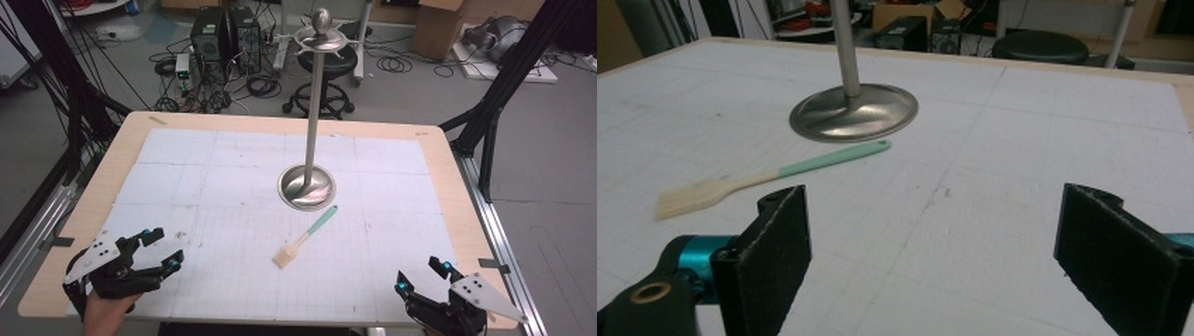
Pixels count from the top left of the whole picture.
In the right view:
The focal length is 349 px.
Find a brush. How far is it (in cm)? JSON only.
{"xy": [774, 175], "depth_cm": 30.7}
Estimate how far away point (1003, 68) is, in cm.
47.2
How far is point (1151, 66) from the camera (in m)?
2.05
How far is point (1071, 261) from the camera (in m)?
0.10
